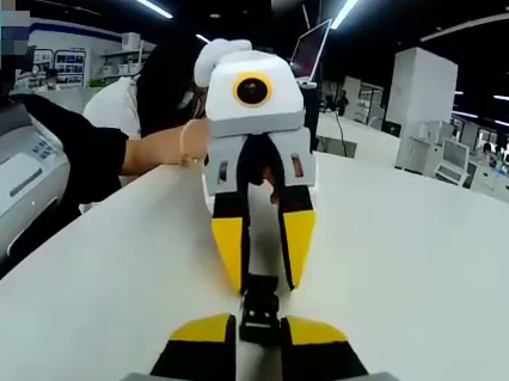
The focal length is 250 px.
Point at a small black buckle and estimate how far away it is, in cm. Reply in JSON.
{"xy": [259, 324], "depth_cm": 12.9}
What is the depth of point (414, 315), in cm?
15.5
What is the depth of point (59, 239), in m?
0.17
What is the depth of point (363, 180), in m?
0.47
